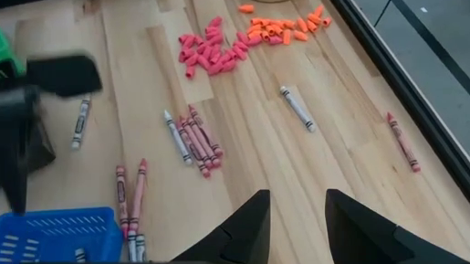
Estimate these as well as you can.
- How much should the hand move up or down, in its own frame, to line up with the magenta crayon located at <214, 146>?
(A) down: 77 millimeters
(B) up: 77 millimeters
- A
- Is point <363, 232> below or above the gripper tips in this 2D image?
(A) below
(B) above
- A
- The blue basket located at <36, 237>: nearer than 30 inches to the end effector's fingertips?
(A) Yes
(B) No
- A
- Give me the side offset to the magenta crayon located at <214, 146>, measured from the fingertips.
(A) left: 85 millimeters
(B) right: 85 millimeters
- A
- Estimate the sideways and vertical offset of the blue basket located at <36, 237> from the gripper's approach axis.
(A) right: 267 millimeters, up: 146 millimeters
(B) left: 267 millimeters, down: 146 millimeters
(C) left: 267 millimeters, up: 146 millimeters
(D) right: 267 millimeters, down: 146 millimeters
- B
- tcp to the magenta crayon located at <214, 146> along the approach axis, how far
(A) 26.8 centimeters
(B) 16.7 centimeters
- A
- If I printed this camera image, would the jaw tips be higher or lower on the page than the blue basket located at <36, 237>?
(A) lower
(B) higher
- B
